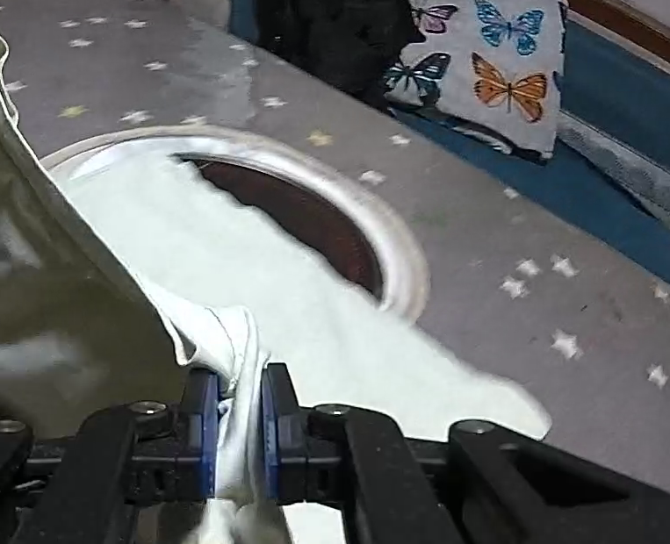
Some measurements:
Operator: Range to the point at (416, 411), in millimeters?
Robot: About 347 mm
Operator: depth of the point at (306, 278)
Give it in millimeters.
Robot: About 427 mm
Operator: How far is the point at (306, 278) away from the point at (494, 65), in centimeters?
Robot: About 143.5 cm
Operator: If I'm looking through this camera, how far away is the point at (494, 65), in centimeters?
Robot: About 166.8 cm
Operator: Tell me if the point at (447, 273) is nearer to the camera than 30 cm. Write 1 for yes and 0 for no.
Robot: 0
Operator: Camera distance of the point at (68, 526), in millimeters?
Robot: About 63 mm
